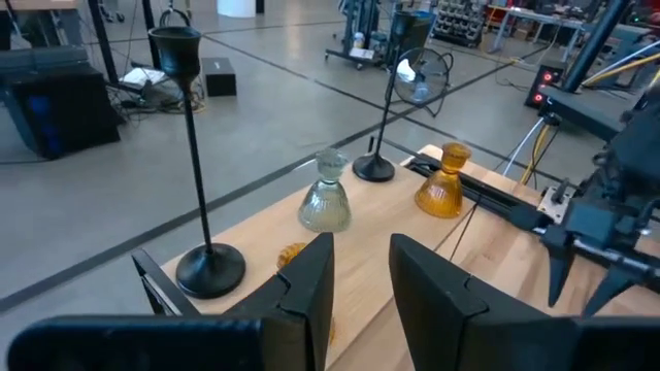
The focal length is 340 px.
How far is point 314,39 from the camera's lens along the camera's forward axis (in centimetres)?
488.2

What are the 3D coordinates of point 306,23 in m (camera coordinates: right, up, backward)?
(-0.426, 2.697, -5.421)

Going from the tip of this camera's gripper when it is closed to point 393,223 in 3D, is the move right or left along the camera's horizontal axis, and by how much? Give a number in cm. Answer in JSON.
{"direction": "right", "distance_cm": 7.0}

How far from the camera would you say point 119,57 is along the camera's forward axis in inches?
123.69

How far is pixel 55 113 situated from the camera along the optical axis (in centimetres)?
193.1

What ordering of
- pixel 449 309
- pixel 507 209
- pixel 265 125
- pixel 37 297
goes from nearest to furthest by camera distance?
pixel 449 309
pixel 507 209
pixel 37 297
pixel 265 125

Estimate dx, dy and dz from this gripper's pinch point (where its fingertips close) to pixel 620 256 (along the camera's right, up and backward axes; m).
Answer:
(0.286, -0.051, -0.231)

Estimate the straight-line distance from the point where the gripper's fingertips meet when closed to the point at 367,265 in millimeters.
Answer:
278

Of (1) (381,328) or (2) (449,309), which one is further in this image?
(1) (381,328)

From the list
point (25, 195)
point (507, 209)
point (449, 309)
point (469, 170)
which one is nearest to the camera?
point (449, 309)

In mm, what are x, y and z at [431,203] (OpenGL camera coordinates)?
(137, -21, -465)

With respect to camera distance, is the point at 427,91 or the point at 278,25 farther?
the point at 278,25

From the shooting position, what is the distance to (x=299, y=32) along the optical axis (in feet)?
16.662

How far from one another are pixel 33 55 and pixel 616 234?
268.3 cm

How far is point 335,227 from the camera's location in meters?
0.414

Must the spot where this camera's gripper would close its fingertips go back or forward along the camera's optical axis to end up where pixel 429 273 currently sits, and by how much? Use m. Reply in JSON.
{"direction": "back", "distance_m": 0.034}

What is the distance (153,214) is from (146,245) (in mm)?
227

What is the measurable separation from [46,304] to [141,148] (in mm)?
1201

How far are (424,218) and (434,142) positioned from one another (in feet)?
8.095

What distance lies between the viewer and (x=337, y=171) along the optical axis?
1.262 feet

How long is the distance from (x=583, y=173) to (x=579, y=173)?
0.039m

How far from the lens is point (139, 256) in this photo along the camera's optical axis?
0.316 meters

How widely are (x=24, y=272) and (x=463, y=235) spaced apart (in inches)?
68.97

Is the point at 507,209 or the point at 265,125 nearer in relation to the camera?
the point at 507,209

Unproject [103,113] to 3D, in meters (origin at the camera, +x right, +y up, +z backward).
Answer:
(-1.479, 0.483, -2.136)

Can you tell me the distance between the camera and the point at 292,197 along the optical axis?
1.507 ft

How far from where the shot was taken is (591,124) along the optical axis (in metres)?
0.906
